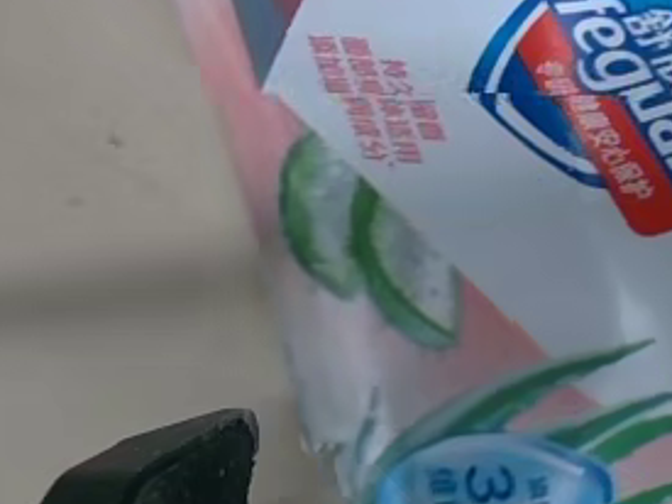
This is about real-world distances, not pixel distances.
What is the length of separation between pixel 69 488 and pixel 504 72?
2.03 inches

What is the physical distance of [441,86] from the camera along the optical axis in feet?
0.294

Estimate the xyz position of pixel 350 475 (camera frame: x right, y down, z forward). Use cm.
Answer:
(0.1, 1.7, 7.5)

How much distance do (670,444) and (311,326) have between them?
0.031 meters

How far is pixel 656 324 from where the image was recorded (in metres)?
0.078

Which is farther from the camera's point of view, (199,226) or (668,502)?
(199,226)

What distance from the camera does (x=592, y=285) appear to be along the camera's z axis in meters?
0.081

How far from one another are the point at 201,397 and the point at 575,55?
56 mm

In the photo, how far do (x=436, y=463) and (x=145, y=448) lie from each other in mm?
27

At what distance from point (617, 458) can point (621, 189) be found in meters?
0.026

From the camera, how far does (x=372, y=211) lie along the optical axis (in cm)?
8.5

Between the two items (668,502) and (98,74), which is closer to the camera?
(668,502)

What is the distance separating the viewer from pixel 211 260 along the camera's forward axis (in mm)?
119

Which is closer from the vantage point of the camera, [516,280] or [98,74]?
[516,280]

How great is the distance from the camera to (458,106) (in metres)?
0.089

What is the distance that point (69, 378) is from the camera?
0.116 m

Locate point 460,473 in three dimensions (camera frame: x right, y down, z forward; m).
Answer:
(0.010, 0.017, 0.073)

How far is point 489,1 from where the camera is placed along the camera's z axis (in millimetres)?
92

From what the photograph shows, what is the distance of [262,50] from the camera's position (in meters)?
0.093

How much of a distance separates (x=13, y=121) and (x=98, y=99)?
0.034 feet

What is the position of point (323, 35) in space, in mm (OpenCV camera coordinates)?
(-1, -20, 93)
